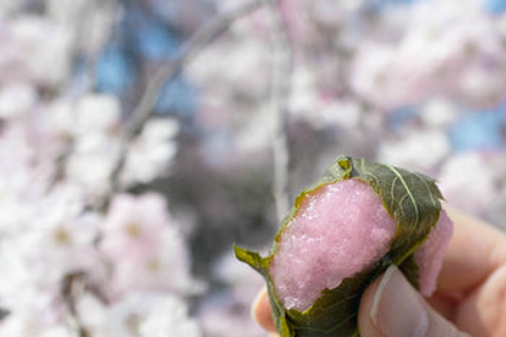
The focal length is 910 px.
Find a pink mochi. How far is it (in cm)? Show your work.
Pixel: (343, 244)
Opposite edges: (273, 257), (451, 223)
Size in pixels = sqrt((451 - 273)^2 + (257 - 223)^2) = 181 px
Real size: about 4.8 cm
Distance = focal length * real size / size in pixels = 910 * 4.8 / 181 = 24.1 cm
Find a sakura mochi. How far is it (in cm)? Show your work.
Pixel: (351, 246)
Opposite edges: (273, 316), (428, 177)
Size in pixels = sqrt((428 - 273)^2 + (316 - 177)^2) = 208 px
Real size: about 5.6 cm
Distance = focal length * real size / size in pixels = 910 * 5.6 / 208 = 24.5 cm
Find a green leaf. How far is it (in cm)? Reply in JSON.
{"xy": [348, 294], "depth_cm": 25.0}
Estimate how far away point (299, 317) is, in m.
0.242
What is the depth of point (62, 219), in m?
0.369
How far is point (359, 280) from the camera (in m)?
0.247
